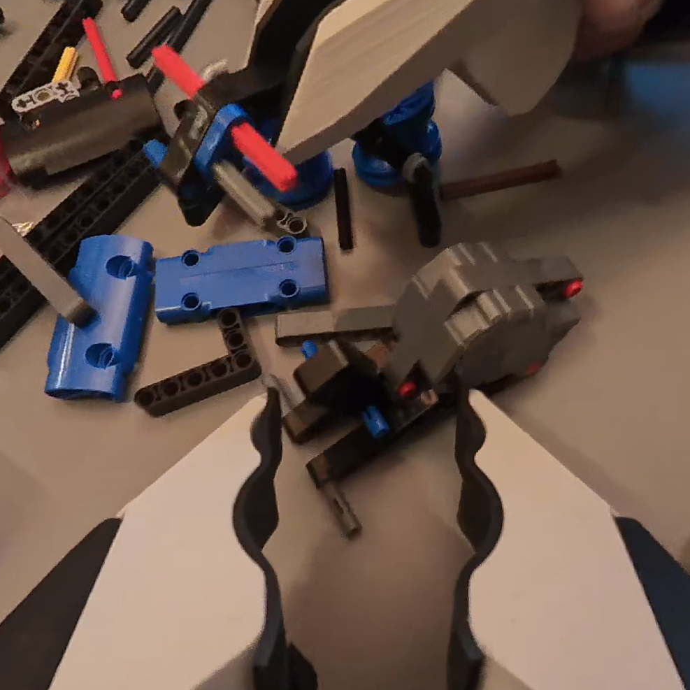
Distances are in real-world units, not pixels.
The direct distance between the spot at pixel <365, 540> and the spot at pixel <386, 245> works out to 0.100 meters.
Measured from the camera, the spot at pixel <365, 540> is 0.153 meters away.
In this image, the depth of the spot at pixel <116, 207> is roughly 0.214 meters.
